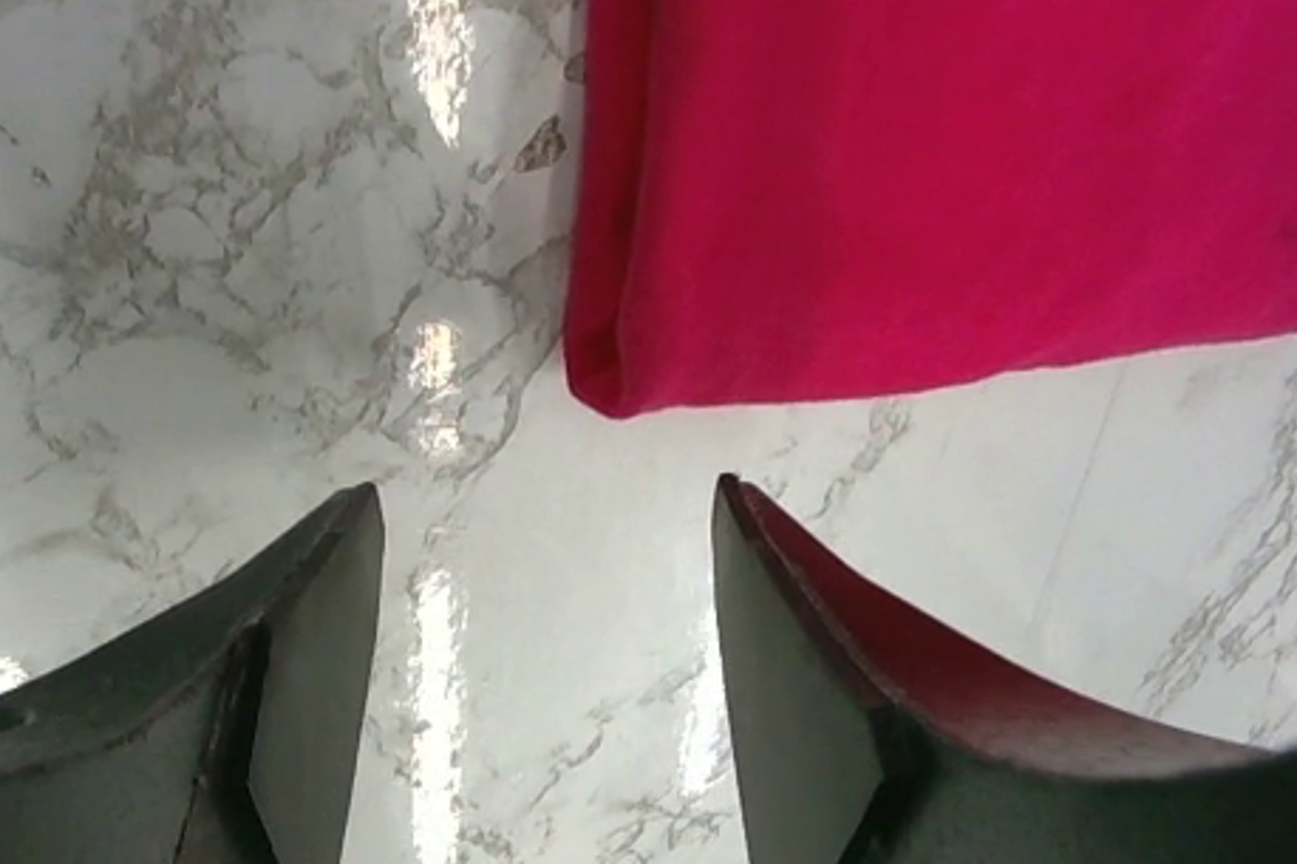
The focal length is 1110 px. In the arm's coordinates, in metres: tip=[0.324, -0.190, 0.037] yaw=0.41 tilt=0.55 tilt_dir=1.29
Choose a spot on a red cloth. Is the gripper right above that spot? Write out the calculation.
Red cloth: pixel (1020, 18)
Where the gripper would land: (478, 423)
Offset right in the image ≈ 0.076 m
Offset up in the image ≈ 0.060 m
Image right, in the arm's axes = (cos(yaw), sin(yaw)) = (cos(0.41), sin(0.41)) = (0.917, 0.399)
Image up, in the arm's axes = (-sin(yaw), cos(yaw)) = (-0.399, 0.917)
Move = offset right · image right + offset up · image up = 0.076 · (0.917, 0.399) + 0.060 · (-0.399, 0.917) = (0.046, 0.085) m
New position = tip + move = (0.324, -0.190) + (0.046, 0.085) = (0.370, -0.105) m
Distance to move = √(0.046² + 0.085²) = 0.097 m
Lined up (within 0.02 m)? 0.097 ≥ 0.02, so no
